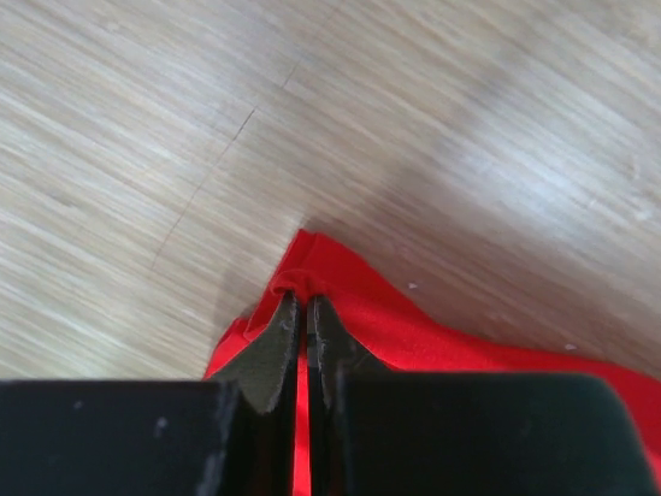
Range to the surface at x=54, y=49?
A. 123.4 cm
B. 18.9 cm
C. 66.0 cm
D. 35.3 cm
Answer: B. 18.9 cm
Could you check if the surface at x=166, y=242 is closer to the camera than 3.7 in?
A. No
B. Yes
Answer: A. No
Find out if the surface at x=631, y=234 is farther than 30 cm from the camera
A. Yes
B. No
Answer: B. No
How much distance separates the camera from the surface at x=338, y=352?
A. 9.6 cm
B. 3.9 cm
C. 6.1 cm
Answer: A. 9.6 cm
